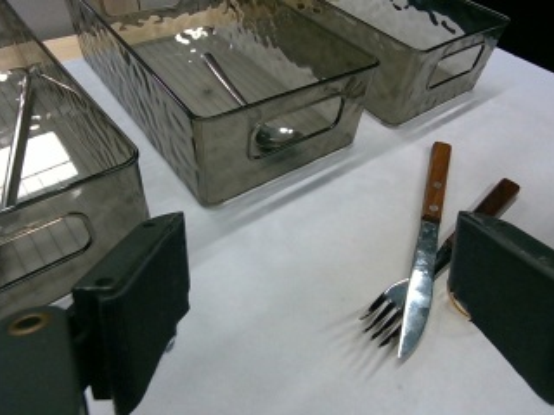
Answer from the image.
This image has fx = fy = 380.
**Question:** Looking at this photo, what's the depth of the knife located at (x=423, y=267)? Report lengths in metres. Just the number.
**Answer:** 0.240

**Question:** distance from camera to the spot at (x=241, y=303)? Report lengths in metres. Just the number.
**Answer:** 0.220

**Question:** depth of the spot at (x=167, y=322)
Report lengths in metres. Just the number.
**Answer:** 0.085

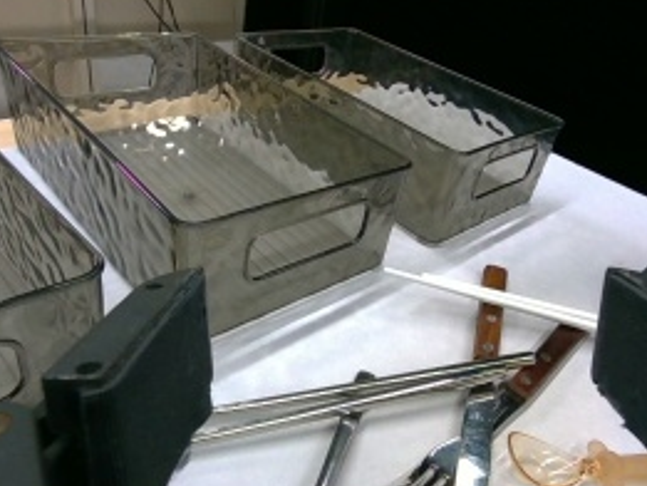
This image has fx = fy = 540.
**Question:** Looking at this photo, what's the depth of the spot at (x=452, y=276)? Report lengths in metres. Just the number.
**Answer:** 0.363

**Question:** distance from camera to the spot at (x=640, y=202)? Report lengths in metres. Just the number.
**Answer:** 0.515

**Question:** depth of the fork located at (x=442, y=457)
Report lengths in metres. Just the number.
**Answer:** 0.240

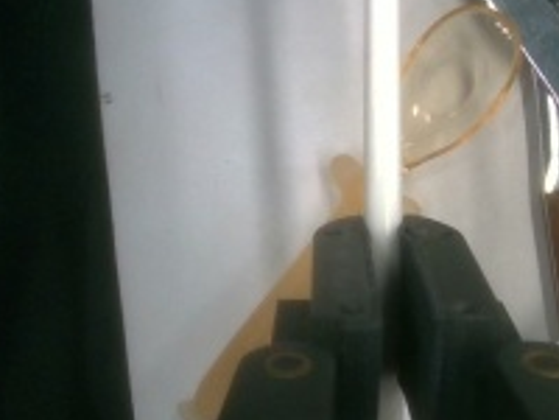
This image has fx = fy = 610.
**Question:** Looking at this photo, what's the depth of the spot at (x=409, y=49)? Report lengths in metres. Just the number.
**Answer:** 0.167

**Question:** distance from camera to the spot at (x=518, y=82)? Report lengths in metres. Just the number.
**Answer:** 0.166

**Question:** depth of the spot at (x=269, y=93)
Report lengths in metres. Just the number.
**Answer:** 0.169

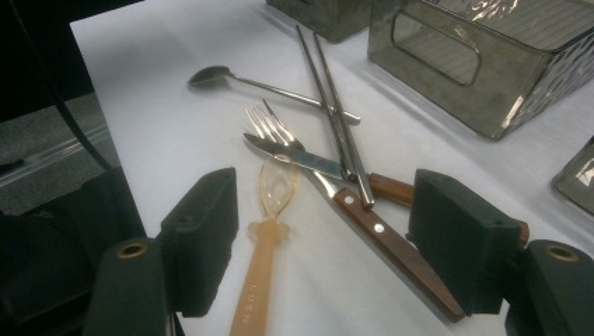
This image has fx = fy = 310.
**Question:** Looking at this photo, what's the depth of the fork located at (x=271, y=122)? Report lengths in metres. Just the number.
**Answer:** 0.267

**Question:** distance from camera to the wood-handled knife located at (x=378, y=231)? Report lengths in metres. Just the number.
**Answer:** 0.184

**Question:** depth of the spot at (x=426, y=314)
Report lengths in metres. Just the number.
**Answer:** 0.164

